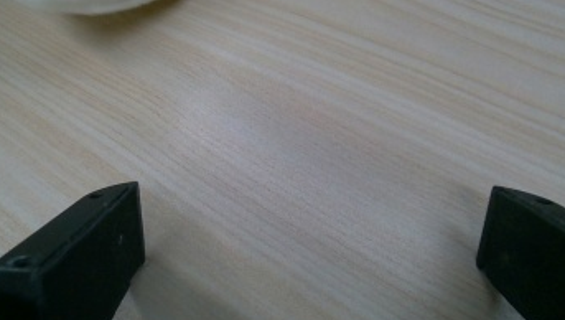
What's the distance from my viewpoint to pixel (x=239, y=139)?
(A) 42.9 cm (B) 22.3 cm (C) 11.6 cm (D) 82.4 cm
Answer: (C)
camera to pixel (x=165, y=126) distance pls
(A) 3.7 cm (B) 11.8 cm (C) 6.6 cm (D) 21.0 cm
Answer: (B)
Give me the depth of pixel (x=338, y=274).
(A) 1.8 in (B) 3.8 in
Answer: (B)
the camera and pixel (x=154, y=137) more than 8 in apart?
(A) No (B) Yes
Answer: (A)
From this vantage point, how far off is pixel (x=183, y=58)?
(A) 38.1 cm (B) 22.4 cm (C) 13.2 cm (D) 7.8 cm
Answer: (C)
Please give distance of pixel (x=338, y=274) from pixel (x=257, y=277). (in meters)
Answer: 0.022 m
